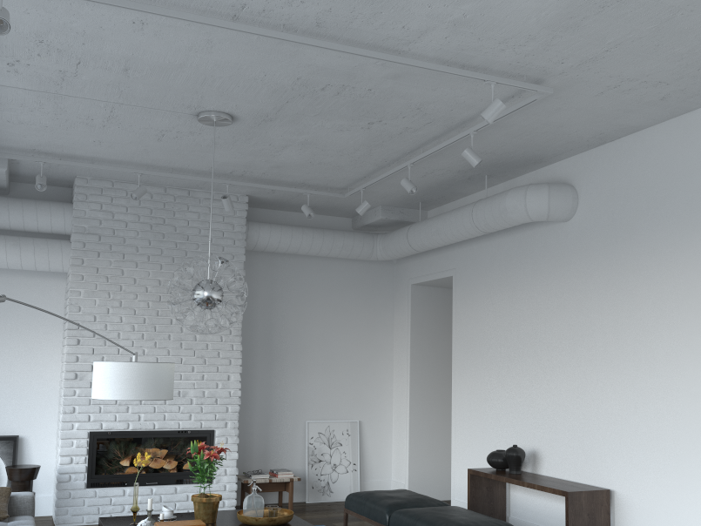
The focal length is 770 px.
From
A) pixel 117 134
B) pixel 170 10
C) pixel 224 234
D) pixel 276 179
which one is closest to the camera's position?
pixel 170 10

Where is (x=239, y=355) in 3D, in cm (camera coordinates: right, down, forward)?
(-111, 93, 776)

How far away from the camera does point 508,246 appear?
705 cm

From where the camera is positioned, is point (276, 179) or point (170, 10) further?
point (276, 179)

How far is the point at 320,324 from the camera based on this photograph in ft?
28.8

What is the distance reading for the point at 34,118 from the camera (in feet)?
18.7

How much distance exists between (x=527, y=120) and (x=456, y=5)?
1.83 m

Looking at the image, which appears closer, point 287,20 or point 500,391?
point 287,20

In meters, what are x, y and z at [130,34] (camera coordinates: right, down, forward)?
(-1.19, -1.23, 4.25)

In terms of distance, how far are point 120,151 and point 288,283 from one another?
274cm

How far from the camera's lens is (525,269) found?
22.3ft

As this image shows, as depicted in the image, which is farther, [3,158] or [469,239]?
[469,239]

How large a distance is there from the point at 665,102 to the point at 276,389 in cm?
511

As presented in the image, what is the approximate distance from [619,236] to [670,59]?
167 centimetres

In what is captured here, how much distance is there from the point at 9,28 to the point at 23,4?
519mm

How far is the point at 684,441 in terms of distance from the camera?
4984 mm

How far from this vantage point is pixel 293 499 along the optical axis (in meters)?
7.84

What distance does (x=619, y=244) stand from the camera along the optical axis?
5.71m

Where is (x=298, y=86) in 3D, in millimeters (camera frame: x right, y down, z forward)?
(-329, -1114, 4939)

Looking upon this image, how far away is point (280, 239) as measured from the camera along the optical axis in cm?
820

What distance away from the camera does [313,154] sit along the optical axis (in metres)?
6.47

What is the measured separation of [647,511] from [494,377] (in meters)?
2.11

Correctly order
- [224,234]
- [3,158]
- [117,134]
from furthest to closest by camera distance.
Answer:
[224,234]
[3,158]
[117,134]
